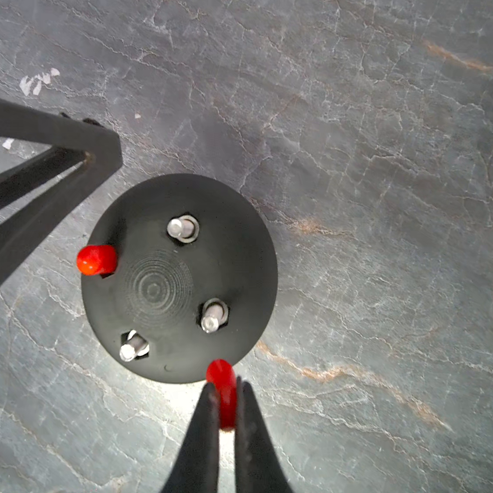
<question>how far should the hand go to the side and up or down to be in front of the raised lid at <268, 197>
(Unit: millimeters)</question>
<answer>Not in the image</answer>
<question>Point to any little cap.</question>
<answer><223, 395></answer>
